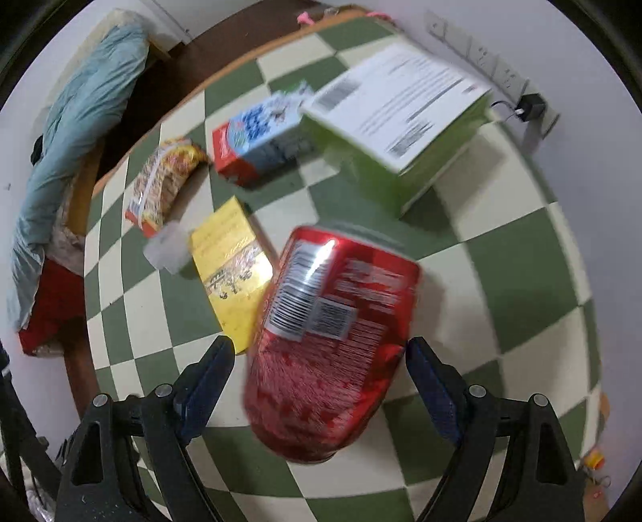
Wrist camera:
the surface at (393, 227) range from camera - 14 centimetres
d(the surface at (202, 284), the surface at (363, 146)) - 15 centimetres
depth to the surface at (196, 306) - 18 centimetres
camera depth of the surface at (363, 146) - 9 centimetres
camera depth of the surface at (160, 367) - 18 centimetres
